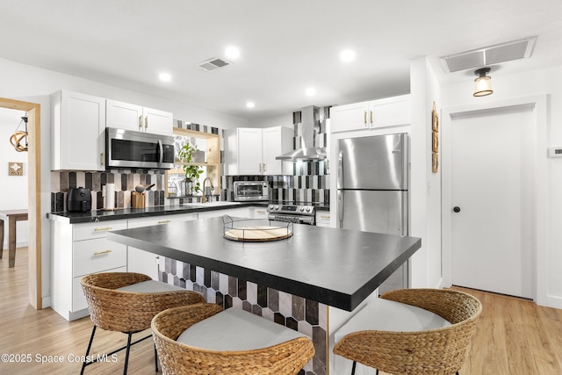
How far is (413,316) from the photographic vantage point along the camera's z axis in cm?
126

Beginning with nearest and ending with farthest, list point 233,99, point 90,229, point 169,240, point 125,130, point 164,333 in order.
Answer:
point 164,333 < point 169,240 < point 90,229 < point 125,130 < point 233,99

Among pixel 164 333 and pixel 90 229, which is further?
pixel 90 229

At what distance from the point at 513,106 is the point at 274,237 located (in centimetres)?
330

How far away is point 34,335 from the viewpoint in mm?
2475

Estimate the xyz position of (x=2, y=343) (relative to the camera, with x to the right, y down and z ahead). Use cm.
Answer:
(-214, 120, 234)

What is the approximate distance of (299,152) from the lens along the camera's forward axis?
4.44 meters

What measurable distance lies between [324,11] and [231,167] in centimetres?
329

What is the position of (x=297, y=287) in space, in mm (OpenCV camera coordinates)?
(50, 306, 933)

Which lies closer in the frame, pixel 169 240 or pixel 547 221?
pixel 169 240

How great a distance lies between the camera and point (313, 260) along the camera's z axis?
1.19 meters

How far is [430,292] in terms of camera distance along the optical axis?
136 cm

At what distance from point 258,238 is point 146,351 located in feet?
4.73

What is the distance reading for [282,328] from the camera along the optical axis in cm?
118

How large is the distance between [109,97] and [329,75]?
261 cm

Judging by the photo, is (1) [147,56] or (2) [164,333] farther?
(1) [147,56]

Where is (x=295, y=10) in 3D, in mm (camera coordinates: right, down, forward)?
(101, -1237, 2125)

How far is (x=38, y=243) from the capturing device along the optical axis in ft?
9.96

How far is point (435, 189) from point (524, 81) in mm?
1438

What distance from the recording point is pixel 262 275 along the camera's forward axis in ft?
3.36

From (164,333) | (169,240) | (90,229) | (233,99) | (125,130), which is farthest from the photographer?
(233,99)

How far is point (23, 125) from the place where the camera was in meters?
6.08

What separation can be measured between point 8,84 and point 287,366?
3640mm
